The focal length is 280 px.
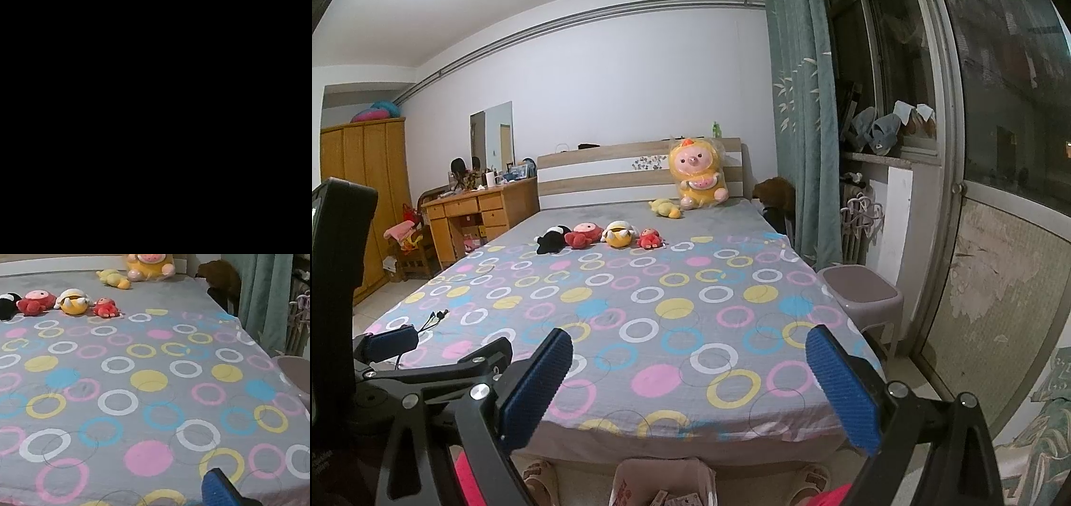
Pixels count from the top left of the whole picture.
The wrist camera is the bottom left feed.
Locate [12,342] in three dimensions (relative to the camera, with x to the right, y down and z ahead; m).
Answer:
(-0.551, -0.155, 0.974)

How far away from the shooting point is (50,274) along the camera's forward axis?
6.661ft

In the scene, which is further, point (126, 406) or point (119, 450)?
point (126, 406)

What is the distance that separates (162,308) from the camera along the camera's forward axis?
140.0 cm

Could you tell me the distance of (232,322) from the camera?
126.4cm

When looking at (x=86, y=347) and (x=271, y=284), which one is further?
(x=271, y=284)

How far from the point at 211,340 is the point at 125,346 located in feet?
1.173

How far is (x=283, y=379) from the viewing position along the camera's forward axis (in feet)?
2.892

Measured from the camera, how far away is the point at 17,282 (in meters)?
1.808

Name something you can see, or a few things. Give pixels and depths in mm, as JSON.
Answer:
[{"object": "small yellow-green toy", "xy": [113, 279], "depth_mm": 1708}, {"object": "wide bed", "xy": [95, 407], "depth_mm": 688}]

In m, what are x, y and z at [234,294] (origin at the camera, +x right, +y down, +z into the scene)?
(0.573, -0.589, 1.817)

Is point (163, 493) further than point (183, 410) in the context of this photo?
No

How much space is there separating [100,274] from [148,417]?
1.389 metres

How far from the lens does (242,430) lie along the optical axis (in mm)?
659

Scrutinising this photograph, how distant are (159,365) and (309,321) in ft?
3.275

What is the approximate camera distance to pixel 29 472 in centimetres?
48.3

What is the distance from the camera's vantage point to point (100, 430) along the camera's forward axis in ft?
2.021

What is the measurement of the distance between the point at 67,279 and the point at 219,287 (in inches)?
42.79
